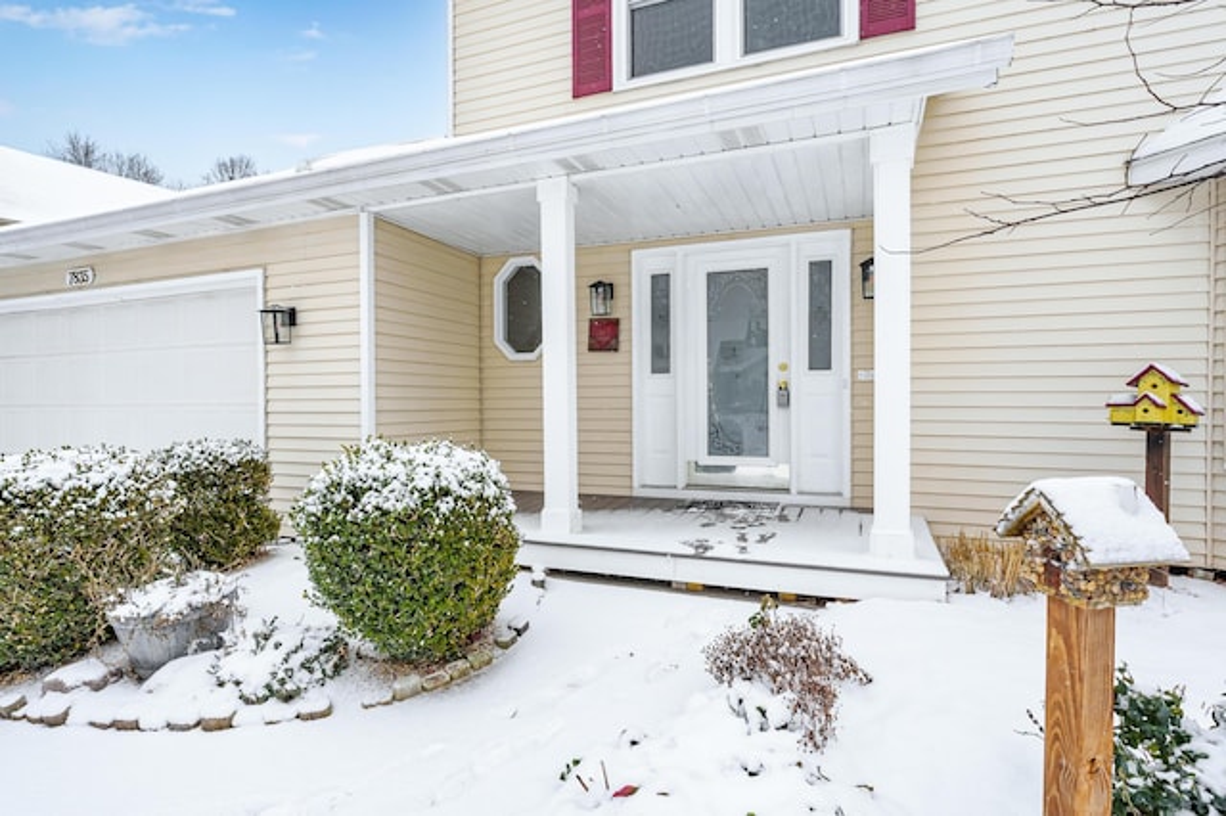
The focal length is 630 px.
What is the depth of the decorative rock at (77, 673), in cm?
283.8
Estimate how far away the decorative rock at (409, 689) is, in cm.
267.4
